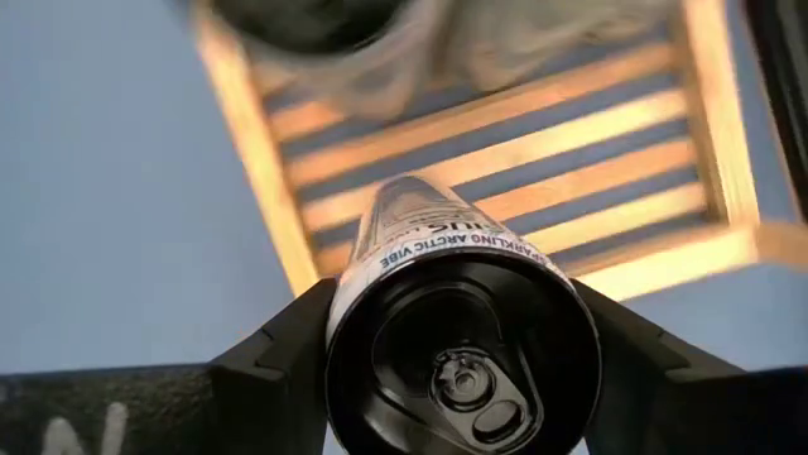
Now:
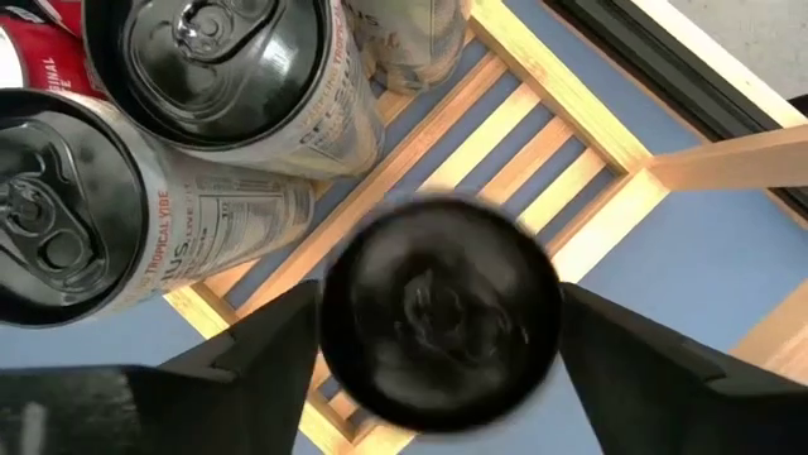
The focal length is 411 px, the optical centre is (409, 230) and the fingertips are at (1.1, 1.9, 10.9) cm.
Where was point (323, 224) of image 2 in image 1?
[418, 120]
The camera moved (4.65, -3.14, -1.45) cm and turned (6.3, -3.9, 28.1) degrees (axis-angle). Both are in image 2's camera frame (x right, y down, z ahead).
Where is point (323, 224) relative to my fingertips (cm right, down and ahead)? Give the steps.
In image 1: (418, 120)
Lens distortion: small
With the camera's turn undone = (418, 120) rotated by (-6.3, 3.9, -28.1) degrees = (403, 167)
Disparity in x = 403 - 323 = 80 px
Pixels from centre = 403 - 409 = -6 px
Depth = (focal length * move right - pixels from centre * move ahead) / disparity = (411 * 4.65 - (-6) * (-1.45)) / 80 = (1911.15 - 8.7) / 80 = 1902.45 / 80 = 23.8 cm
Right of the camera = (x - centre x) * depth / focal length = (323 - 409) * 23.8 / 411 = -5.0 cm
Down from the camera = (y - centre y) * depth / focal length = (224 - 230) * 23.8 / 411 = -0.3 cm
Offset = (right, down, depth) - fingertips = (-5.0, -0.3, 23.8) - (1.1, 1.9, 10.9) = (-6.1, -2.2, 12.9) cm
Between the fingers? no
